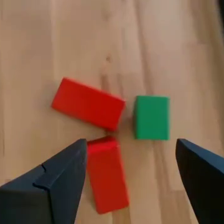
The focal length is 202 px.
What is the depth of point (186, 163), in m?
0.092
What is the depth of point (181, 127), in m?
0.198
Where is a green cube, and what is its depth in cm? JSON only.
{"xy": [152, 117], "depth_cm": 17.5}
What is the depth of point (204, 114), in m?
0.203
